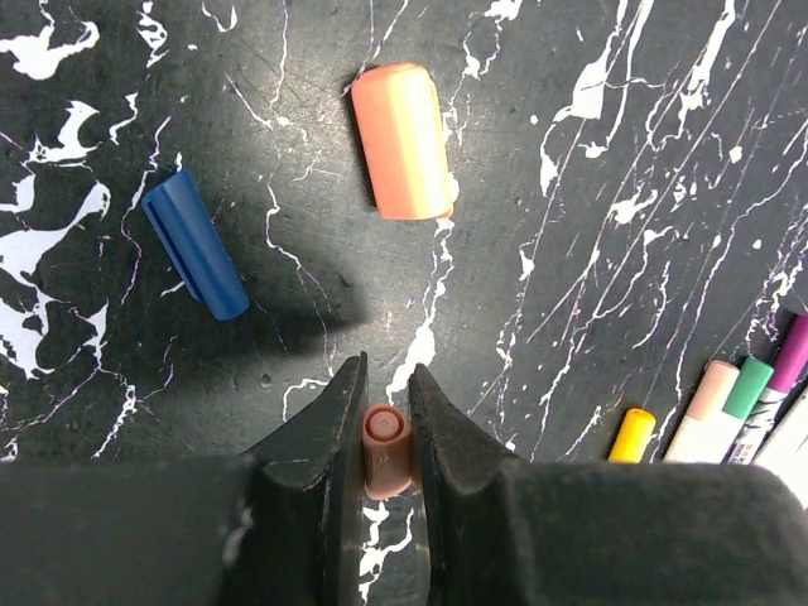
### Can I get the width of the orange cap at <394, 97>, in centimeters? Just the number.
2

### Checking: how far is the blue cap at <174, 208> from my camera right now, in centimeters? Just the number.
13

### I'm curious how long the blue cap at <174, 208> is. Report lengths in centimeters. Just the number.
4

